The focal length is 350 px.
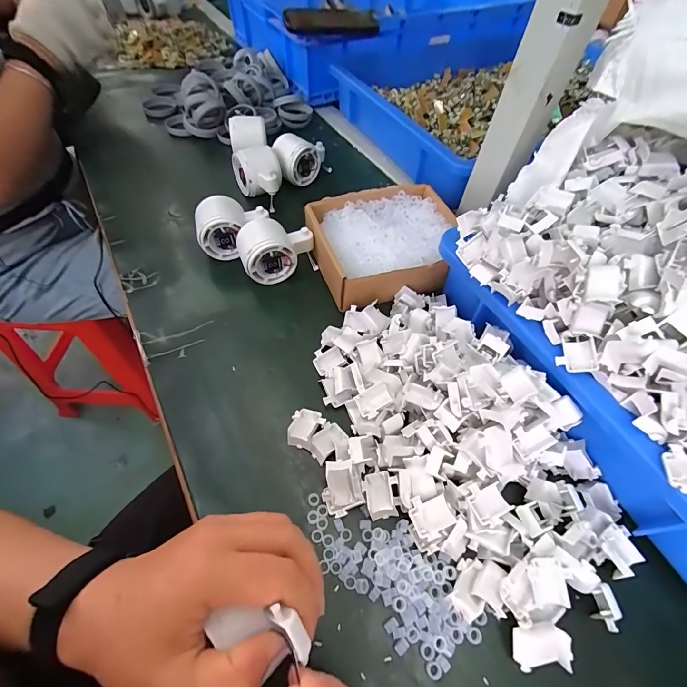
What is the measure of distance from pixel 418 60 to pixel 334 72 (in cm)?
23.6

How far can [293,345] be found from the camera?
0.367m

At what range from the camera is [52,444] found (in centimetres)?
102.6

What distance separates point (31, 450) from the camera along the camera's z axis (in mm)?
1025

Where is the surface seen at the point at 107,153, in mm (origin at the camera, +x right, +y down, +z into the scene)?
(-384, -309, 575)

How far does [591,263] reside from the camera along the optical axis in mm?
266

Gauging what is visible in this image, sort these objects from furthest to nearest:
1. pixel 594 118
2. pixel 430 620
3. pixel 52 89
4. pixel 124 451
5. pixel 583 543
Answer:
1. pixel 124 451
2. pixel 52 89
3. pixel 594 118
4. pixel 583 543
5. pixel 430 620

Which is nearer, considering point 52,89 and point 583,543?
point 583,543

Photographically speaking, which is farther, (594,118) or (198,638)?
(594,118)

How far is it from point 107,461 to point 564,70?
1234 mm

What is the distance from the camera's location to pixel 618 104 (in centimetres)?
28.2

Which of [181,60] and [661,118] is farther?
[181,60]

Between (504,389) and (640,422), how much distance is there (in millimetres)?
86

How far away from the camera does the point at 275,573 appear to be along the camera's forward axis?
0.613 ft

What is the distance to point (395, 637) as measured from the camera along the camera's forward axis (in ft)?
0.767

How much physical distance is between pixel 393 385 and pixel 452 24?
2.648 feet

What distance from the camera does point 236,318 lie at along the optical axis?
381 millimetres

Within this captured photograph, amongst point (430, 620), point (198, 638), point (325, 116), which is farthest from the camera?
point (325, 116)

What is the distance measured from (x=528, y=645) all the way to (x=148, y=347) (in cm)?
38.2

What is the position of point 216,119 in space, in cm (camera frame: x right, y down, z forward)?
(-20.7, -36.7, 57.8)

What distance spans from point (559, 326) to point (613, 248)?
0.237ft

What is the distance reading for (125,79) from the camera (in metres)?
0.650

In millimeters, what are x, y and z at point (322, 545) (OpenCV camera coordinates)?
(-15, 150, 262)
